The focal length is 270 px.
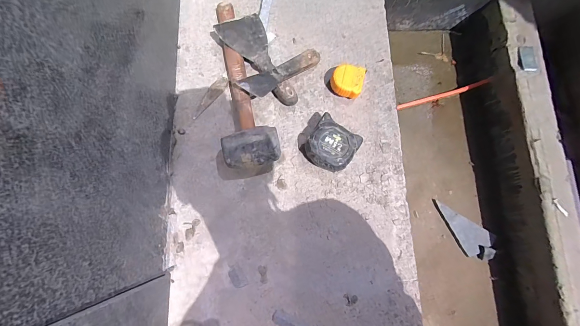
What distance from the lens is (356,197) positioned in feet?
1.611

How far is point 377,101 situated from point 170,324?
53.2 cm

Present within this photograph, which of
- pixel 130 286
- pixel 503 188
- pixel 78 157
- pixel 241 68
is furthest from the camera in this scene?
pixel 503 188

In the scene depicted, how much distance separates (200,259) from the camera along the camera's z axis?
46.8 cm

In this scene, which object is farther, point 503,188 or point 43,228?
point 503,188

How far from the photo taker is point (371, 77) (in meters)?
0.540

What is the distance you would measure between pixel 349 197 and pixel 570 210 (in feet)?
3.509

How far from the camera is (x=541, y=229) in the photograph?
103.4cm

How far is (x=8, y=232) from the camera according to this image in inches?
7.98

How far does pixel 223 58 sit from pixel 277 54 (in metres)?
0.106

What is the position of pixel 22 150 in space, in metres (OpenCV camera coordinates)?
(-0.212, -0.009, 0.217)

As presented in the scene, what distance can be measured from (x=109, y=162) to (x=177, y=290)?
0.827ft

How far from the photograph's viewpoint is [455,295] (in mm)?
1140

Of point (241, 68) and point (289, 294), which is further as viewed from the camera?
point (241, 68)

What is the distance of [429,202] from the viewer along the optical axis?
4.011 feet

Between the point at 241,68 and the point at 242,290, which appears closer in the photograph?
the point at 242,290

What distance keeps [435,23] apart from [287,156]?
134.3 centimetres

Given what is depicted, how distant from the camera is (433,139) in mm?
1287

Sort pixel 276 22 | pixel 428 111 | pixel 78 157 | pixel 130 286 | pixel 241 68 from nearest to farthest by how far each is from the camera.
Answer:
1. pixel 78 157
2. pixel 130 286
3. pixel 241 68
4. pixel 276 22
5. pixel 428 111

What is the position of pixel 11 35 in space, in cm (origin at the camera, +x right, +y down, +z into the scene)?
(-21.6, -9.9, 21.3)

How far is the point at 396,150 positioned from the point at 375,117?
0.073m

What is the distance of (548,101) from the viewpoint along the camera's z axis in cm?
112.6

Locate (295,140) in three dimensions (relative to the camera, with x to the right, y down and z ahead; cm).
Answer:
(0.9, -4.1, 51.3)
